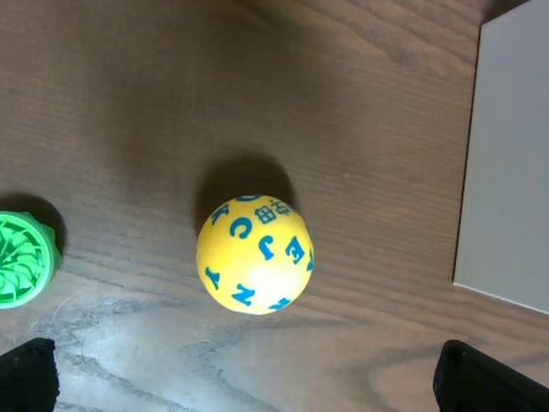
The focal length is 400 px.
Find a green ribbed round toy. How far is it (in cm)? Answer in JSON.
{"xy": [5, 256], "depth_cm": 20.5}
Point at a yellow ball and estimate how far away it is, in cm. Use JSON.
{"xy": [255, 249], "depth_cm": 19.5}
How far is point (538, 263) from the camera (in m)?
0.220
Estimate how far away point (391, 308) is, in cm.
28.2
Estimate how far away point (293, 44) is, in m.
0.255
